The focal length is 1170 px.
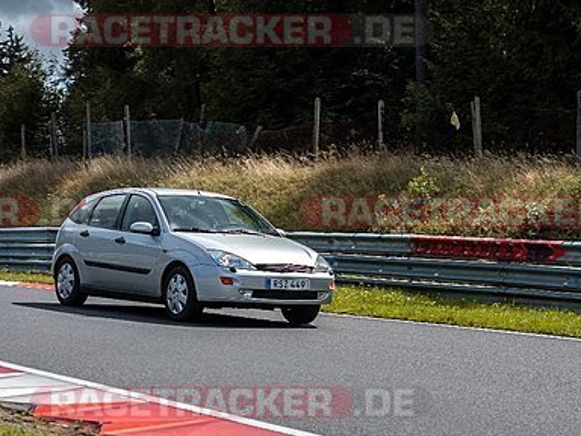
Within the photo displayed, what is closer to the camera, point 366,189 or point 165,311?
point 165,311

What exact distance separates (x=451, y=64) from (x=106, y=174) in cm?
934

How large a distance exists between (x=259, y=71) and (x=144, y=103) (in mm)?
13363

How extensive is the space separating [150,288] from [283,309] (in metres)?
1.67

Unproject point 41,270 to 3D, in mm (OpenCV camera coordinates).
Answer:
(-4750, 994, 22173)

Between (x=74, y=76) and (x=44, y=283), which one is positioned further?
(x=74, y=76)

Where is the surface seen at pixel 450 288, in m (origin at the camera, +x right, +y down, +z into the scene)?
(2.21, 0.98, 16.41)

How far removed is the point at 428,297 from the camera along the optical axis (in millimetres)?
16372

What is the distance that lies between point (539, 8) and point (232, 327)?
17.1 m

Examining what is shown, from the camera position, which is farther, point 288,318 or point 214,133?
point 214,133

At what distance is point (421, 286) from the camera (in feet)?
54.9

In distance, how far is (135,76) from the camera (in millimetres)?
49340

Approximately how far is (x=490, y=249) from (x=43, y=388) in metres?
8.70

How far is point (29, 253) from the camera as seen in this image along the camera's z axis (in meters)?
22.4

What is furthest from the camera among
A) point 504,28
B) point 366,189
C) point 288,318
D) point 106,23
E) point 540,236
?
point 106,23

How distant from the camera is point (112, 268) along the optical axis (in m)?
14.6

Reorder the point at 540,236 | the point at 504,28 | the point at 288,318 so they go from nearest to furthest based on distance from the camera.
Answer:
1. the point at 288,318
2. the point at 540,236
3. the point at 504,28

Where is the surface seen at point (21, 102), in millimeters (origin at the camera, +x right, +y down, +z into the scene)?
(-11040, -4764, 47897)

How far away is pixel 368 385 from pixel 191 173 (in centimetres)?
1997

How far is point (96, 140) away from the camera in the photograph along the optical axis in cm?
3407

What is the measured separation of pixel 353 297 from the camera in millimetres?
16283

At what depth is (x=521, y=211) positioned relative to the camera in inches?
786

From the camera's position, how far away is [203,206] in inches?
573
